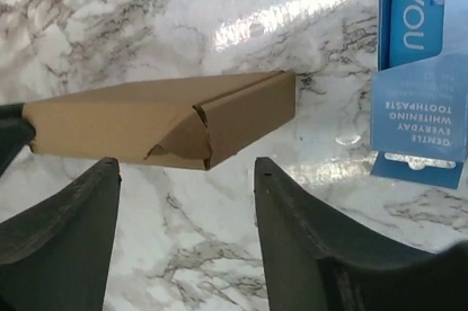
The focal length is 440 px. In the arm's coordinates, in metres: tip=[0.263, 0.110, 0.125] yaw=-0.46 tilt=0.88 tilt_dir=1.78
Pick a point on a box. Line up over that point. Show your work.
Box: at (174, 122)
Spot straight below the gripper: (317, 106)
Offset right in the picture ≈ -0.021 m
Offset up in the picture ≈ 0.007 m (measured parallel to the ground, though from here the point appears below the landing spot)
Picture right, in the arm's axes = (cos(yaw), sin(yaw)) = (cos(-0.46), sin(-0.46)) = (0.896, -0.444)
Picture up, in the arm's axes = (-sin(yaw), cos(yaw)) = (0.444, 0.896)
Move = offset right × picture right + offset up × picture up = -0.021 × (0.896, -0.444) + 0.007 × (0.444, 0.896) = (-0.016, 0.016) m
Target = tip + move = (0.263, 0.110) + (-0.016, 0.016) = (0.247, 0.126) m
Distance to move = √((-0.016)² + 0.016²) = 0.023 m
Lined up already (within 0.02 m)? 0.023 ≥ 0.02, so no
